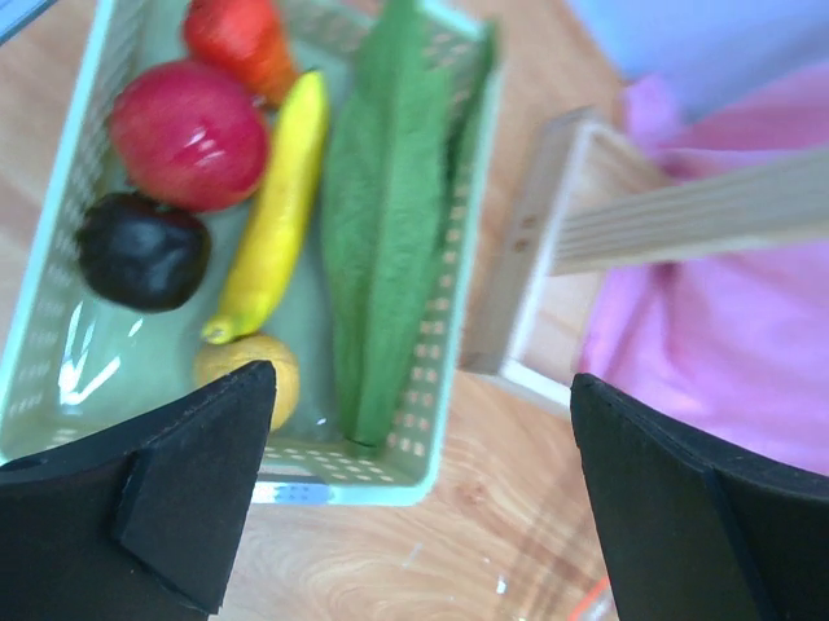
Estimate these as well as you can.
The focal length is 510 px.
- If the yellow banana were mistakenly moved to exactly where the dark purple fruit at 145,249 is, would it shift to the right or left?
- left
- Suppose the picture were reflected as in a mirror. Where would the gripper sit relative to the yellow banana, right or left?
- left
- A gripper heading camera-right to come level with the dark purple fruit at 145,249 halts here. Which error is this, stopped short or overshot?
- overshot
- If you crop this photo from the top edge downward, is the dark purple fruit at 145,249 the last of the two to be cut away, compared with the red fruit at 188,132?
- yes
